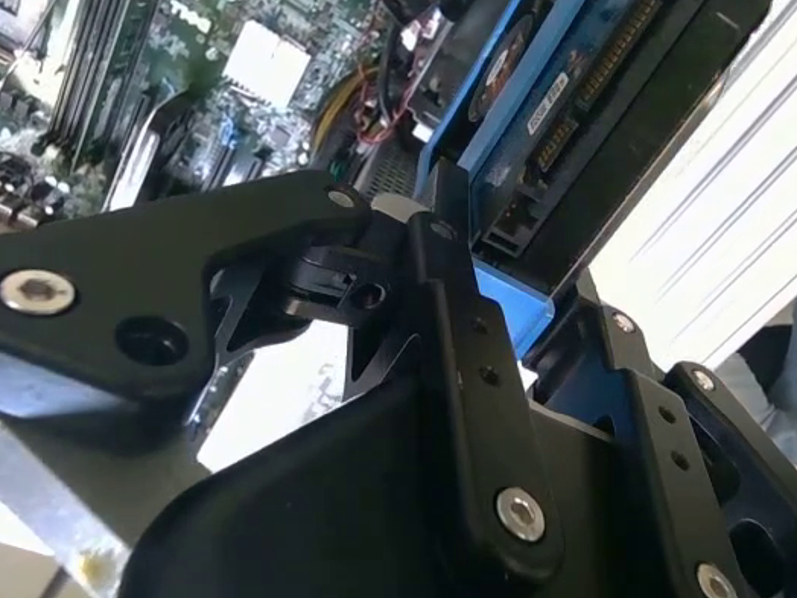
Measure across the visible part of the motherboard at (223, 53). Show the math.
Real span ≈ 21.1 cm
Opposite edges: (41, 53), (361, 53)
Apparent span = 361 − 41 = 320 px
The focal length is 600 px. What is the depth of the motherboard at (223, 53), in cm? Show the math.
Distance from the camera = focal length × real span ÷ apparent span = 600 × 21.1 ÷ 320 = 39.6 cm
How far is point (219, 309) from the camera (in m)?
0.091
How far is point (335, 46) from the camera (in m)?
0.391
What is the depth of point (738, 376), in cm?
87.8
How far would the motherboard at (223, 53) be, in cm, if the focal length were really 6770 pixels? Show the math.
Distance from the camera = focal length × real span ÷ apparent span = 6770 × 21.1 ÷ 320 = 446.4 cm
